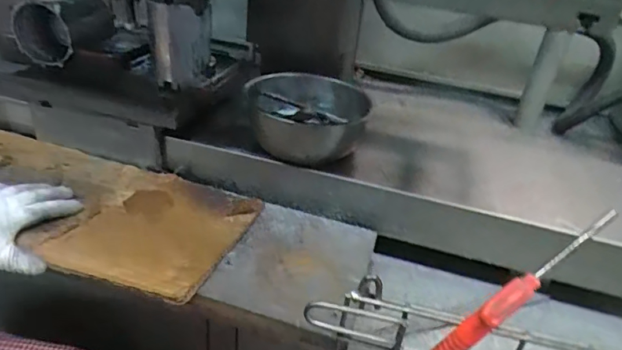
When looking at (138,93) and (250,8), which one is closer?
(138,93)

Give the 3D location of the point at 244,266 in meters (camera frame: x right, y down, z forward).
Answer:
(-0.078, 0.107, 0.533)

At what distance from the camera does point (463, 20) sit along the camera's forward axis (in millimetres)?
1101

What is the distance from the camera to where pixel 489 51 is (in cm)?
118.6

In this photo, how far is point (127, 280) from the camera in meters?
0.483

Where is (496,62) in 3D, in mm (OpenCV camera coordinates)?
(493, -300, 1212)

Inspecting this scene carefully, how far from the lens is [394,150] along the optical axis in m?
0.691

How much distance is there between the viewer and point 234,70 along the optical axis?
691 millimetres

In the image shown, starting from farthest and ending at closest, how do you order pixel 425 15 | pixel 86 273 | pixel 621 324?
pixel 425 15 > pixel 621 324 > pixel 86 273

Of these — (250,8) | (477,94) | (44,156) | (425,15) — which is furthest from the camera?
(477,94)

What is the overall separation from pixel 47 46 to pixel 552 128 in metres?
1.117

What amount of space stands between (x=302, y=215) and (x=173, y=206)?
0.576 ft

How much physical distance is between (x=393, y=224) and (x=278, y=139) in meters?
0.199

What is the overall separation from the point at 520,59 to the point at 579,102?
18.3cm

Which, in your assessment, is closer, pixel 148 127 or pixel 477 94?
pixel 148 127

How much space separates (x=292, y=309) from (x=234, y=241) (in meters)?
0.121

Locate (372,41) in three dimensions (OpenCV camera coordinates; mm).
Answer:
(157, -340, 1159)

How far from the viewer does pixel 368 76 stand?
1.312 meters

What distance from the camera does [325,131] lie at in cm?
60.1

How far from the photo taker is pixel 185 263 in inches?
20.29

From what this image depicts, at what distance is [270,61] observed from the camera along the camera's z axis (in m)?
1.193

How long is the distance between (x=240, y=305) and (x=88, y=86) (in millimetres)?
403

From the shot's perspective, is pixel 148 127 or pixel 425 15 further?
pixel 425 15
